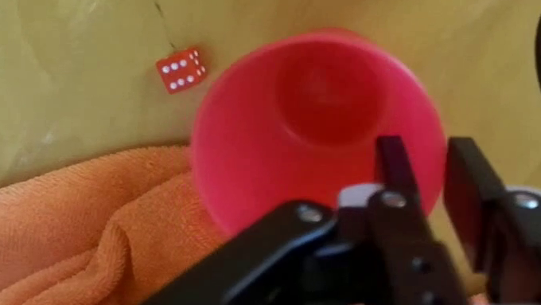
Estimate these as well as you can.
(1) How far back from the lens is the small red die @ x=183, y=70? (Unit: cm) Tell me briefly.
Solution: It's roughly 24.5 cm from the lens.
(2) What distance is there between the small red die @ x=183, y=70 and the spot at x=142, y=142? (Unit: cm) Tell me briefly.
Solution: They're about 4.8 cm apart.
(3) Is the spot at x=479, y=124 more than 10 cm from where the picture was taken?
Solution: Yes
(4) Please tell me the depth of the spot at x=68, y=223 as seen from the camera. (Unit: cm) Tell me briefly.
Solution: It's roughly 28.0 cm from the lens.
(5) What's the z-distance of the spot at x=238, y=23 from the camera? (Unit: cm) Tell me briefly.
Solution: 25.0 cm from the camera.
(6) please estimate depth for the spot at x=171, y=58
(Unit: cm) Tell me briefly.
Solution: It's roughly 24.5 cm from the lens.
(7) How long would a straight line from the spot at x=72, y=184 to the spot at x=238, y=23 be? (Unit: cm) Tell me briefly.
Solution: Estimated: 10.6 cm.
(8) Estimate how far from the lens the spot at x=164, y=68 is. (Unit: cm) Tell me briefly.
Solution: About 24.6 cm.
